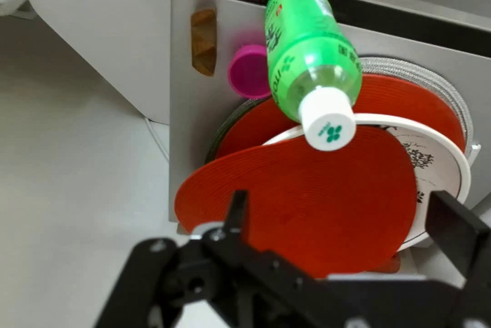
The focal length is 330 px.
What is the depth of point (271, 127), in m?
0.43
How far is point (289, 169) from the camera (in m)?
0.41
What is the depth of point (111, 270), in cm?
58.8
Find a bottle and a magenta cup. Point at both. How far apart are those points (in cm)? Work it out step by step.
Bottle: at (311, 54), depth ≈ 21.1 cm
Magenta cup: at (248, 72), depth ≈ 35.9 cm
Offset in the image plane ≈ 6.0 cm
Depth offset = 35.9 - 21.1 = 14.8 cm
Distance = √(offset in the image plane² + depth offset²) = √(6.0² + 14.8²) = 16.0 cm
